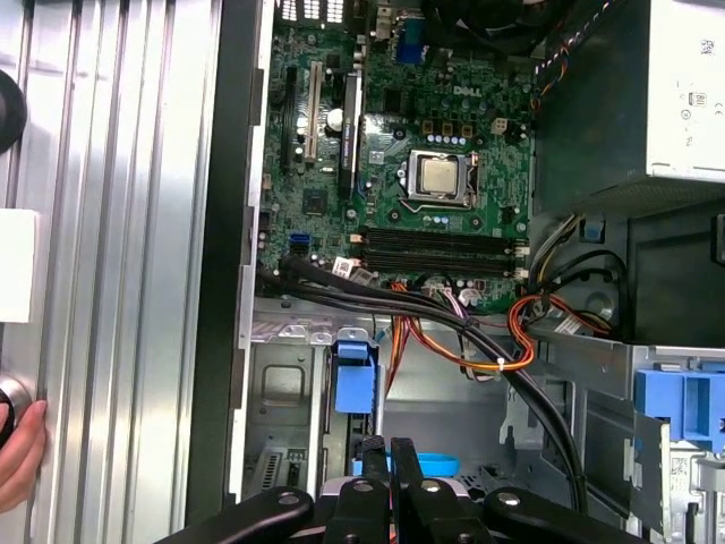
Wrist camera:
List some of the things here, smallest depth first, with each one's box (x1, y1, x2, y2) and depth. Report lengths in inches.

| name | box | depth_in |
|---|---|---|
| blue plastic latch | [338, 341, 369, 362] | 9.8 |
| blue plastic latch | [352, 452, 460, 478] | 9.9 |
| blue plastic drive bracket | [335, 341, 375, 414] | 9.9 |
| blue plastic latch | [335, 365, 375, 414] | 10.0 |
| blue plastic latch | [636, 371, 725, 453] | 10.4 |
| black cable bundle | [257, 256, 588, 515] | 12.7 |
| white card | [0, 209, 37, 323] | 15.1 |
| silver CPU processor | [406, 150, 468, 206] | 15.8 |
| green motherboard | [258, 22, 532, 313] | 16.0 |
| blue plastic latch | [580, 220, 605, 244] | 16.8 |

